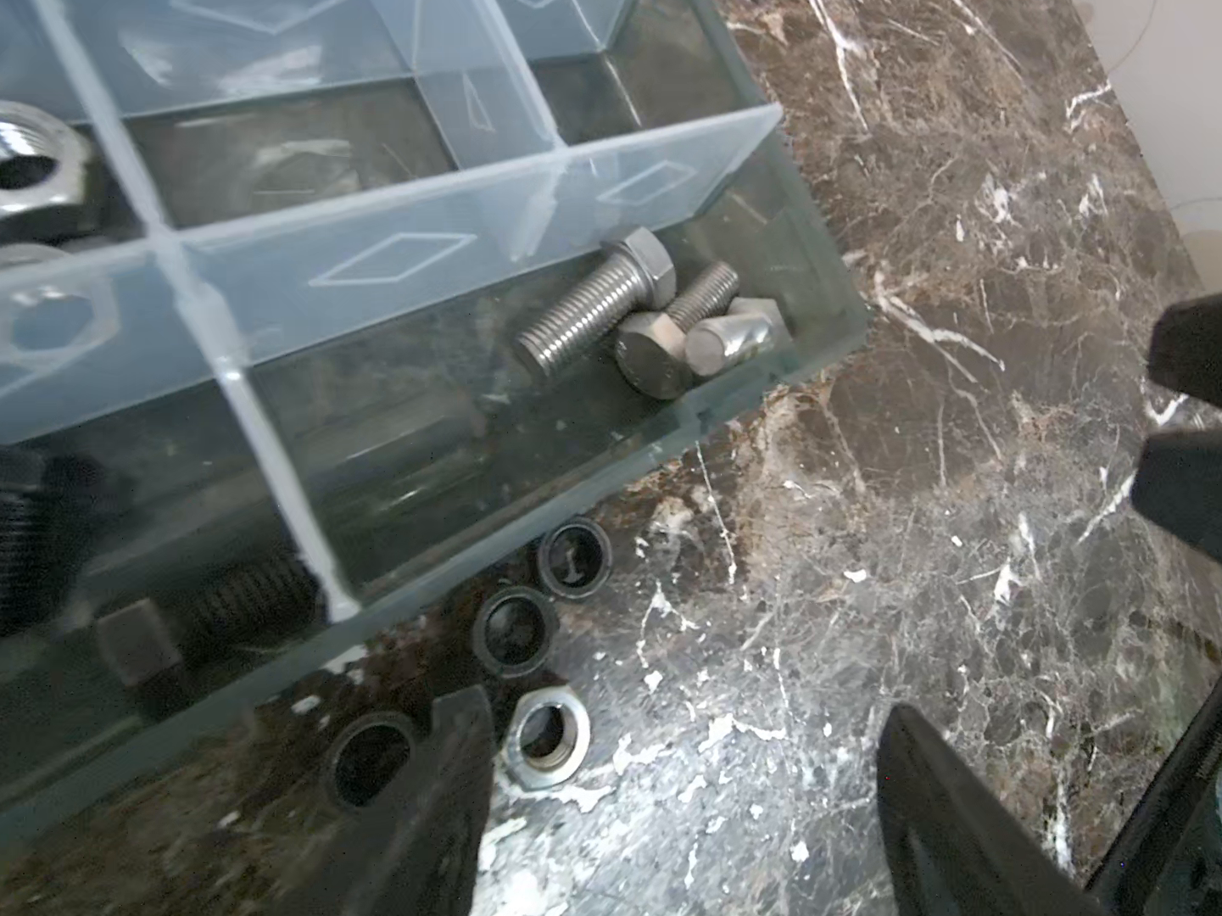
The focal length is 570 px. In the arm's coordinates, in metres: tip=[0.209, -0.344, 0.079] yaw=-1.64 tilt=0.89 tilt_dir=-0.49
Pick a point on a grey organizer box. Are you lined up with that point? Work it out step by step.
Grey organizer box: pixel (249, 301)
Where the gripper would land, going straight down: (569, 706)
Error right in the picture ≈ -0.076 m
Error up in the picture ≈ 0.074 m
Picture right, in the arm's axes = (cos(yaw), sin(yaw)) = (cos(-1.64), sin(-1.64)) = (-0.069, -0.998)
Picture up, in the arm's axes = (-sin(yaw), cos(yaw)) = (0.998, -0.069)
Move = error right · picture right + error up · picture up = -0.076 · (-0.069, -0.998) + 0.074 · (0.998, -0.069) = (0.079, 0.071) m
Target = tip + move = (0.209, -0.344) + (0.079, 0.071) = (0.288, -0.273) m
Length of the move = √(0.079² + 0.071²) = 0.106 m
Lined up (within 0.02 m)? 0.106 ≥ 0.02, so no
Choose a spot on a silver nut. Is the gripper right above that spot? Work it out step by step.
Silver nut: pixel (6, 159)
Where the gripper would land, going straight down: (569, 706)
Error right in the picture ≈ -0.129 m
Error up in the picture ≈ 0.105 m
Picture right, in the arm's axes = (cos(yaw), sin(yaw)) = (cos(-1.64), sin(-1.64)) = (-0.069, -0.998)
Picture up, in the arm's axes = (-sin(yaw), cos(yaw)) = (0.998, -0.069)
Move = error right · picture right + error up · picture up = -0.129 · (-0.069, -0.998) + 0.105 · (0.998, -0.069) = (0.114, 0.121) m
Target = tip + move = (0.209, -0.344) + (0.114, 0.121) = (0.323, -0.223) m
Length of the move = √(0.114² + 0.121²) = 0.166 m
Lined up (within 0.02 m)? 0.166 ≥ 0.02, so no
